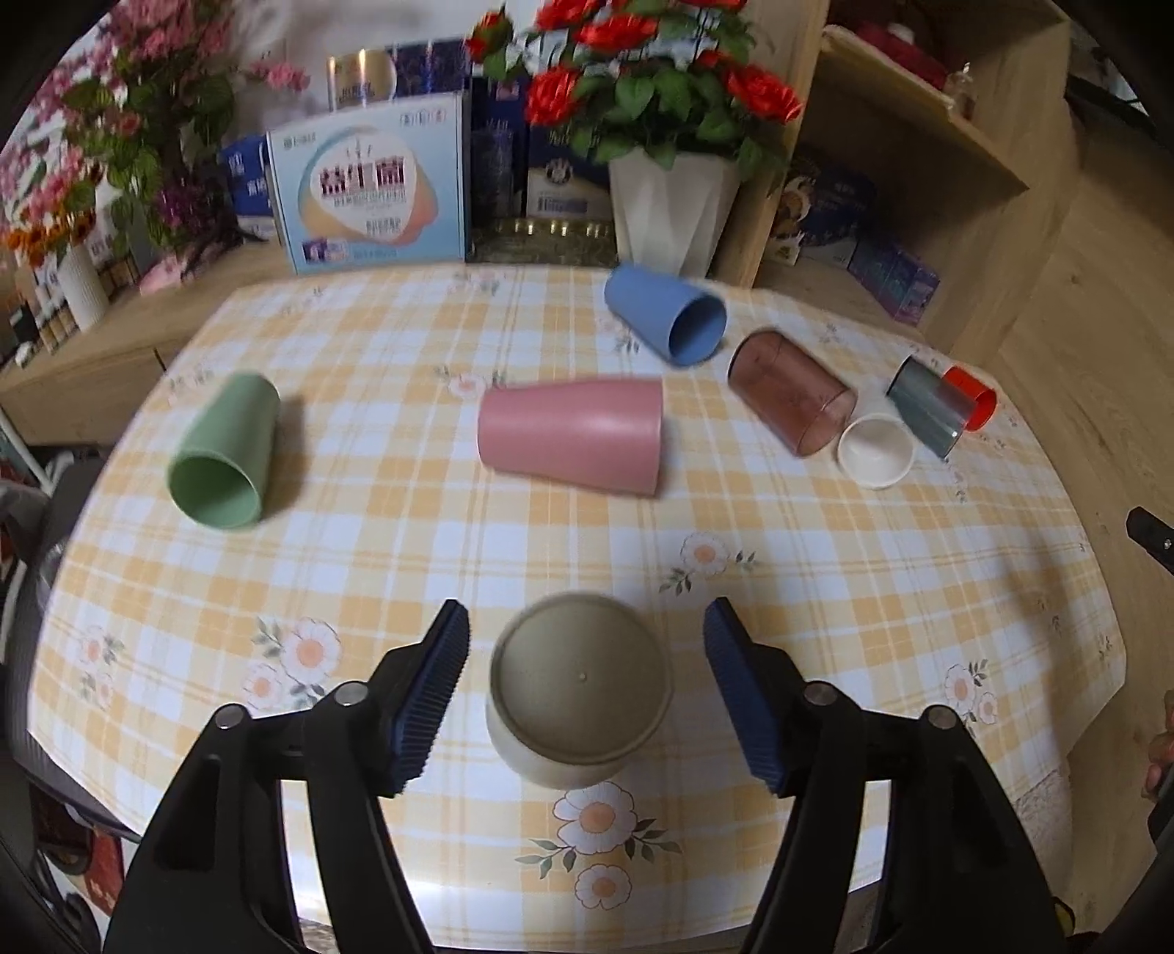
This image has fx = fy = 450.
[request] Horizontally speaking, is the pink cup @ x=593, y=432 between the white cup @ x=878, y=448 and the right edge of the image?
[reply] no
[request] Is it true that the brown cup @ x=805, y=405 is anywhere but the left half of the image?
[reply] yes
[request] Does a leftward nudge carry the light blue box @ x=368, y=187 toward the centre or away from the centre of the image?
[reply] away from the centre
